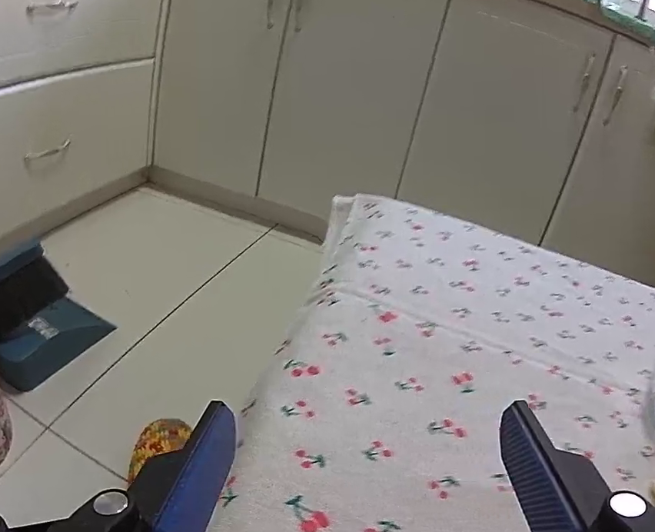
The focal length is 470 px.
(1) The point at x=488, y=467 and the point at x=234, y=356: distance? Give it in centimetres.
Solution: 70.9 cm
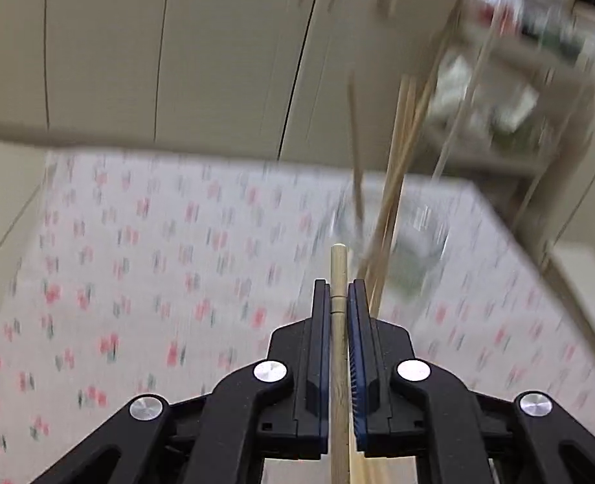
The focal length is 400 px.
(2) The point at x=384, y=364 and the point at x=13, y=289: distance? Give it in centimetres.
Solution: 29.2 cm
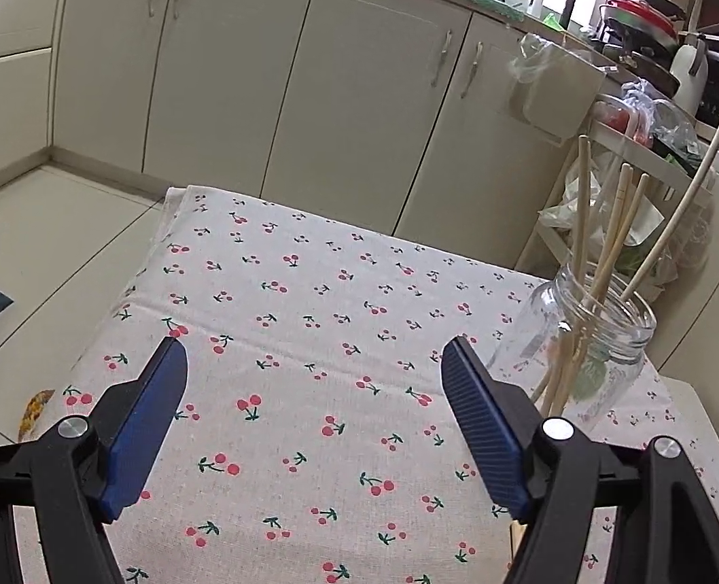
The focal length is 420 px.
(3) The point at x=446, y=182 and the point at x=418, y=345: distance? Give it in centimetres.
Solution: 79.4 cm
